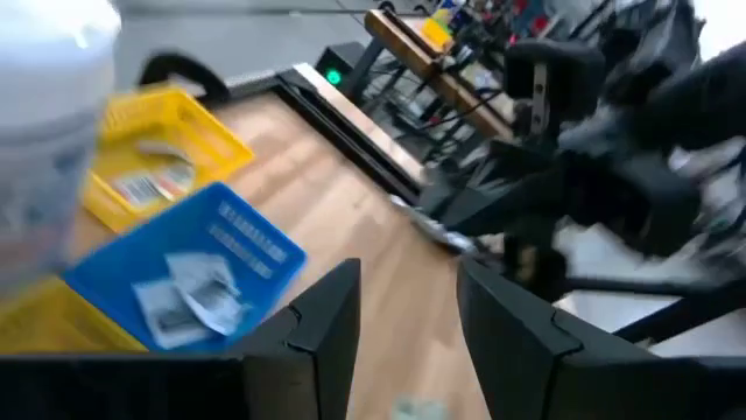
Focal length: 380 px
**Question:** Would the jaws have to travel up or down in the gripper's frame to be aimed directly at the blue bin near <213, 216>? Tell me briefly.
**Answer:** The gripper should go down.

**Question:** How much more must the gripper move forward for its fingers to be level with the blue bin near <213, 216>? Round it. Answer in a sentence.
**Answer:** Counting only the direction the gripper points, the blue bin near <213, 216> is ahead of the jaw tips by 24 centimeters.

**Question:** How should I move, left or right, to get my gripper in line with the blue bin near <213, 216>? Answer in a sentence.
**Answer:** Relative to the end effector, the blue bin near <213, 216> falls on the left.

